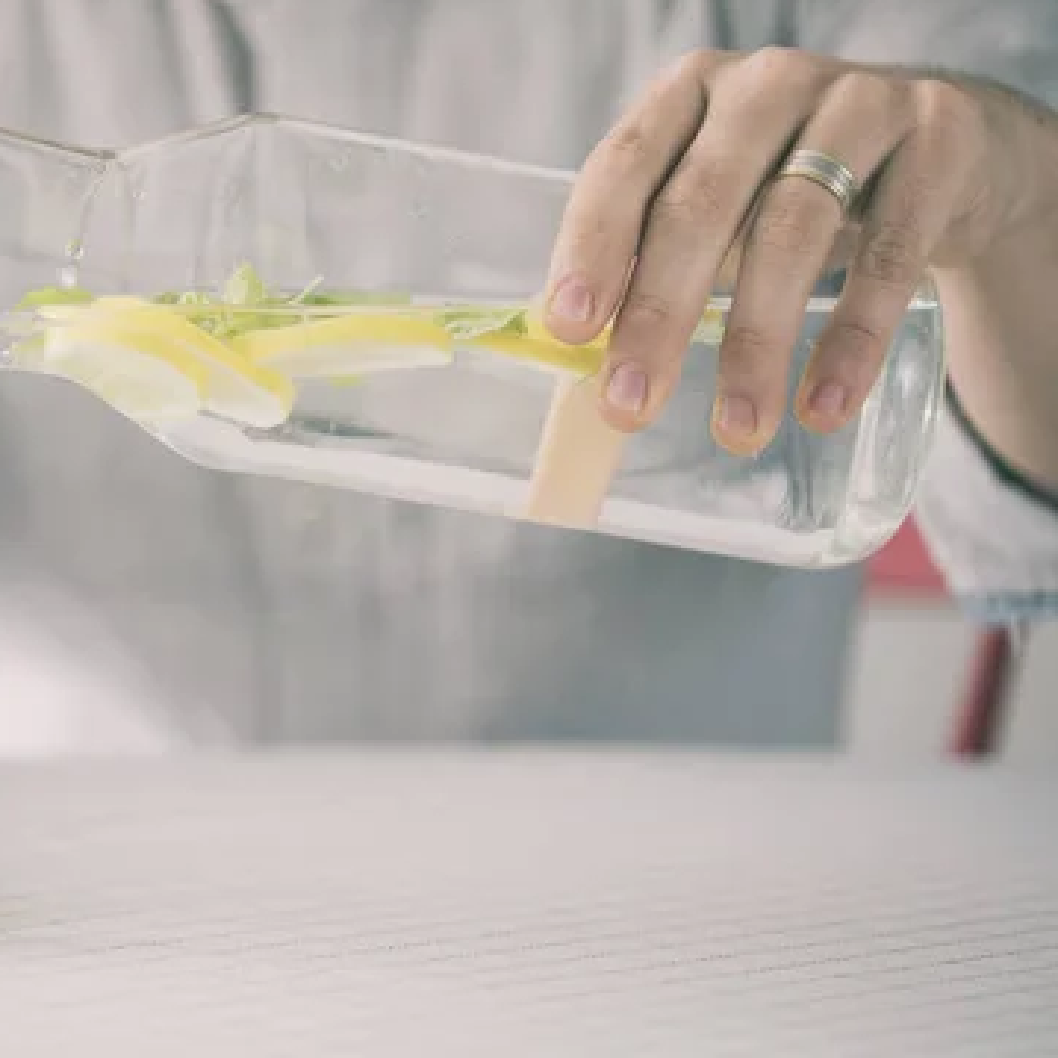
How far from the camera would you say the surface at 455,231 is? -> It's roughly 939 mm from the lens.
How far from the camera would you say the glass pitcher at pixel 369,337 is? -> It's roughly 870 mm from the lens.
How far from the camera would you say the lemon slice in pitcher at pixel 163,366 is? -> It's roughly 850 mm from the lens.
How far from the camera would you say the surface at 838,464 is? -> It's roughly 945 mm from the lens.
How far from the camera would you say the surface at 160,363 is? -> It's roughly 849 mm from the lens.
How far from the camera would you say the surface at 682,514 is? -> It's roughly 955 mm from the lens.
